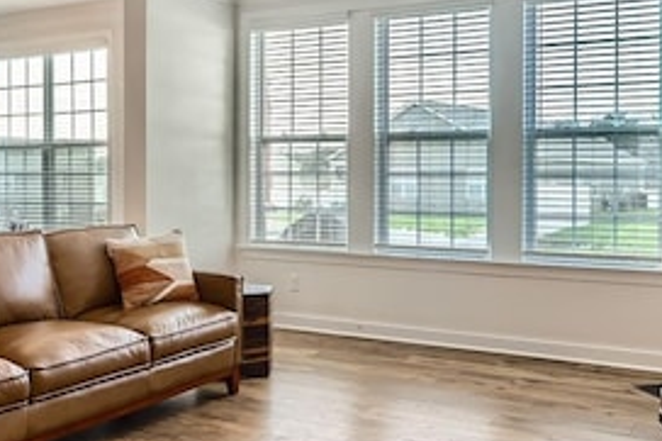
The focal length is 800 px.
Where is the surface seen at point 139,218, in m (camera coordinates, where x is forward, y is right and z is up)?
(5.53, -1.31, 0.03)

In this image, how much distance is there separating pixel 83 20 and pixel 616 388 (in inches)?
213

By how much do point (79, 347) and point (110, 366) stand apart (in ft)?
0.61

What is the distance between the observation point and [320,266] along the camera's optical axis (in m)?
6.04

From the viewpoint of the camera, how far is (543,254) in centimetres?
520

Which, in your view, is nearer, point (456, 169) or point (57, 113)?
point (456, 169)

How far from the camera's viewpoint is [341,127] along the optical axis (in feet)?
19.5

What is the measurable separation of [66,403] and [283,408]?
1.18 meters

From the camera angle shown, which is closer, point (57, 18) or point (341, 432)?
point (341, 432)

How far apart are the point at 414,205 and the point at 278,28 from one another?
5.82 ft

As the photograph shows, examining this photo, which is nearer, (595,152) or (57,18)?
(595,152)

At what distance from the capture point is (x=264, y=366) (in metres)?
4.78

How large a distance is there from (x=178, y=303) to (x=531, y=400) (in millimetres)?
1950

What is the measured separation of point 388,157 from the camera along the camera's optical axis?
5.76 m

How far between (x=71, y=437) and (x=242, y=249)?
108 inches

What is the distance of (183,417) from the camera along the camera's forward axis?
4.06m

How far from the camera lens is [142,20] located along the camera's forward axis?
545cm

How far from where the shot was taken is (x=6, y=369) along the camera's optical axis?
3176 mm

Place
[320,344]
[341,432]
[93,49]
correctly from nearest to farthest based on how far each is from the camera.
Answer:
[341,432]
[320,344]
[93,49]

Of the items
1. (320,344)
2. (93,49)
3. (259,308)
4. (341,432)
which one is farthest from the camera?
(93,49)

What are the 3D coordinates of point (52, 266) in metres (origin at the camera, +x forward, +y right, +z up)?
(4.18, -1.43, -0.23)

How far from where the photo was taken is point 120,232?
4632 millimetres

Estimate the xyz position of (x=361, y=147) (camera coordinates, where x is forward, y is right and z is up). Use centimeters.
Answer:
(583, 23, 54)
